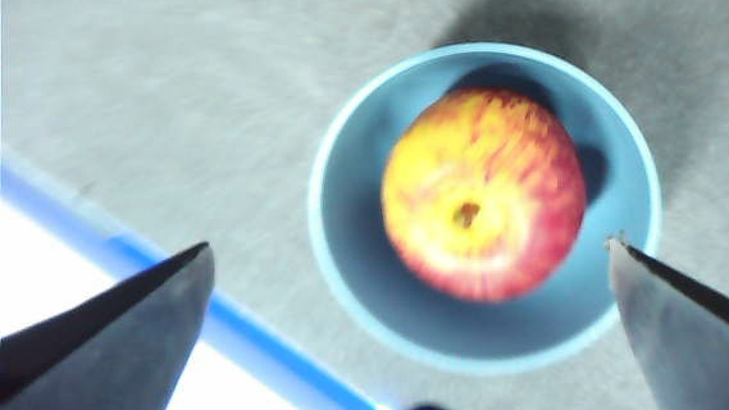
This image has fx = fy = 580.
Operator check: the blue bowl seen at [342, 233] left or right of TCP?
Left.

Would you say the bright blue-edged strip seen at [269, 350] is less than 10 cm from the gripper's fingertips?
no

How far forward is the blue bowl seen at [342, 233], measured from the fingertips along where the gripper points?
7.8 cm ahead.

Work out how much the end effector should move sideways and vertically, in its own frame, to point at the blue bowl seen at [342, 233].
Shift 2.9 cm left and 3.9 cm down.

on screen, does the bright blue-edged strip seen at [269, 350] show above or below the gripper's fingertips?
The bright blue-edged strip seen at [269, 350] appears below the gripper's fingertips in the shot.

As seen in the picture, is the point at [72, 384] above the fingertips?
No.

